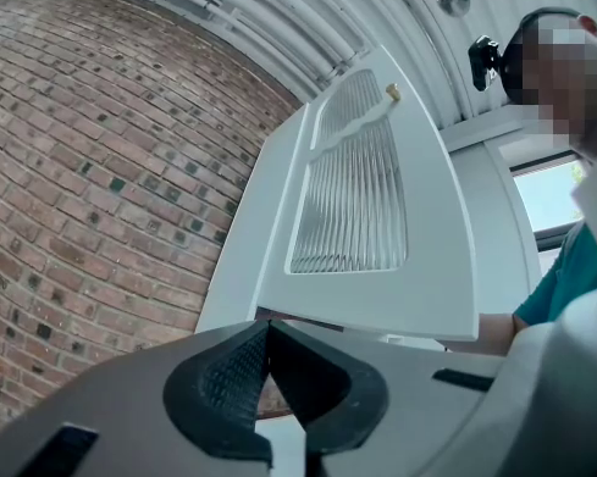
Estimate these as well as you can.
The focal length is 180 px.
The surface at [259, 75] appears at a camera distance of 877 millimetres.
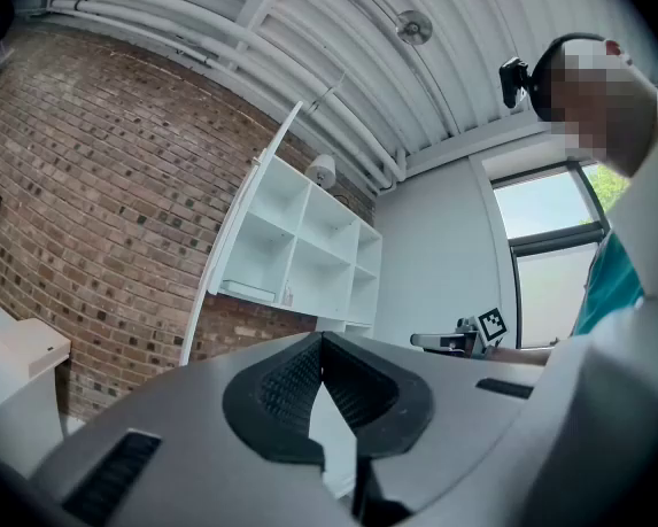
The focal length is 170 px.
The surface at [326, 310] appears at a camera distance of 1025 millimetres.
